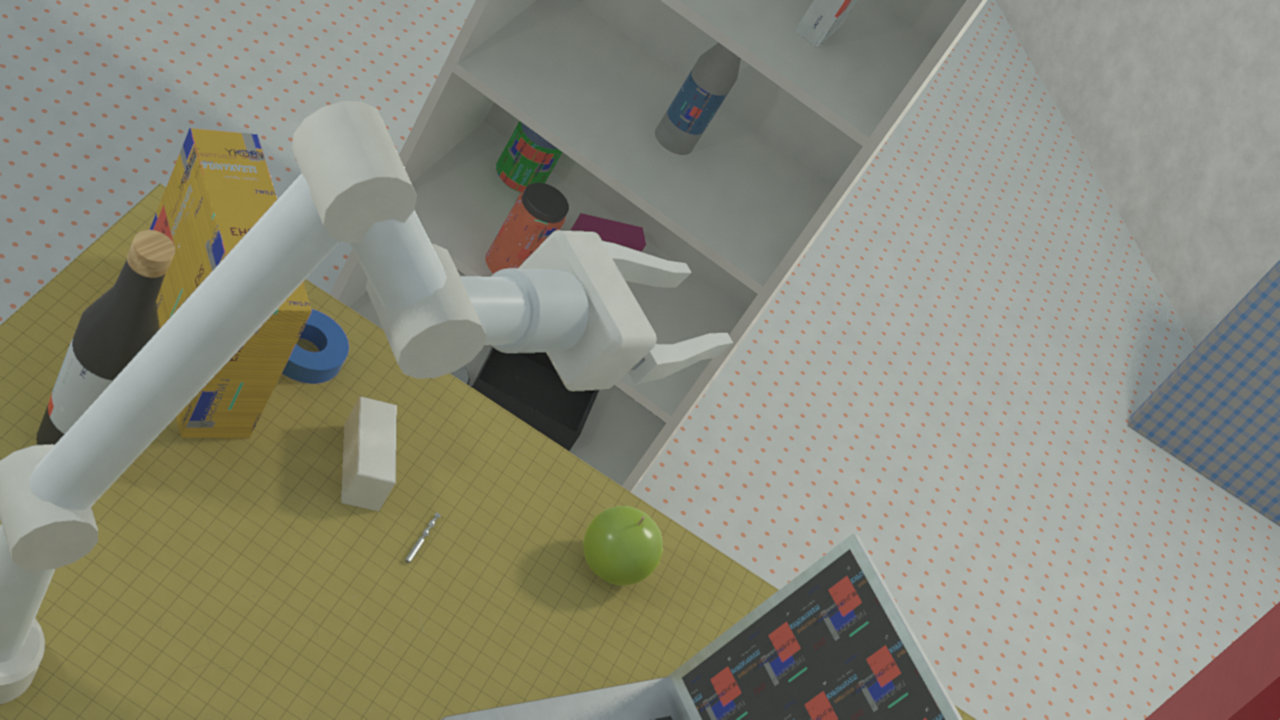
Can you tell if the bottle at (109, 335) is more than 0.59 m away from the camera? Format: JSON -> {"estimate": true}
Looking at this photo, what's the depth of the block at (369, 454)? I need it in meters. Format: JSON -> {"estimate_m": 1.61}
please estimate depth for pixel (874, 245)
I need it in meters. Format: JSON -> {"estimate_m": 3.85}
